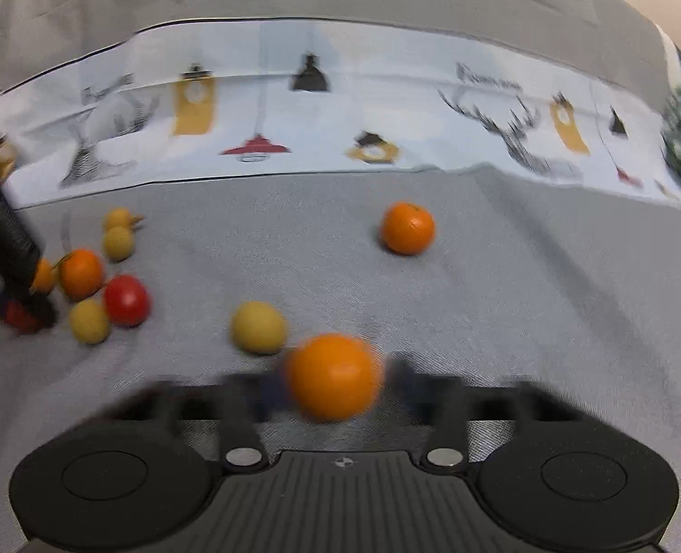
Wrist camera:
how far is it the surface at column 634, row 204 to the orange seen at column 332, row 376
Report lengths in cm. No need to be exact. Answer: 51
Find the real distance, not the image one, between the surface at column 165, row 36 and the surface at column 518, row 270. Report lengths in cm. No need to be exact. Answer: 51
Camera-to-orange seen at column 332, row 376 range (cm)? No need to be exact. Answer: 12
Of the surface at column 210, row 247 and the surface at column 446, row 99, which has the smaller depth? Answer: surface at column 210, row 247
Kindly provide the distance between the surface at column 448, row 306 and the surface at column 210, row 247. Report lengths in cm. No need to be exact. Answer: 17
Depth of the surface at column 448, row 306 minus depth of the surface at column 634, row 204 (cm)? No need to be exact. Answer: -15
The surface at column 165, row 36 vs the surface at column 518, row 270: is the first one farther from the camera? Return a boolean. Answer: True
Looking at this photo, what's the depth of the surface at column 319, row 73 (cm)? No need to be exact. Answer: 44
